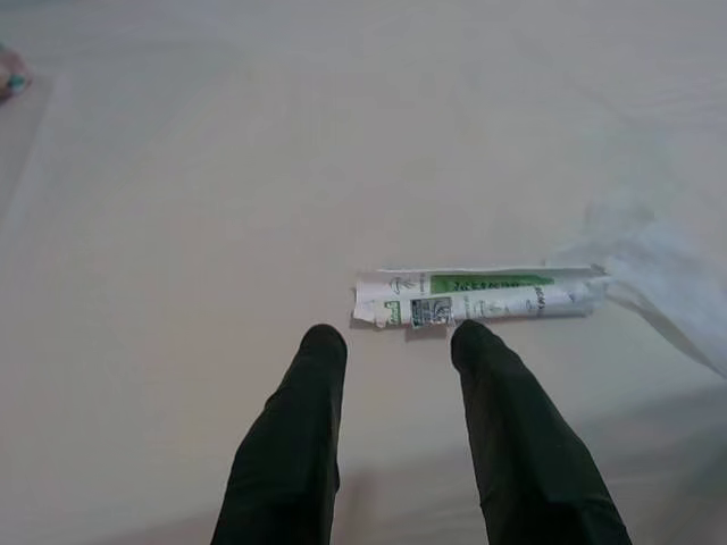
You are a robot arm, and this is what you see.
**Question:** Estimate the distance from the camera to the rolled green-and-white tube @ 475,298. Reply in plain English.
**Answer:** It's about 10.6 inches away.

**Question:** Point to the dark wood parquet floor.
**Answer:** I can't tell, because I don't see any dark wood parquet floor.

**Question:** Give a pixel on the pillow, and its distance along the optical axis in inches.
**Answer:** I don't see the pillow anywhere in the frame.

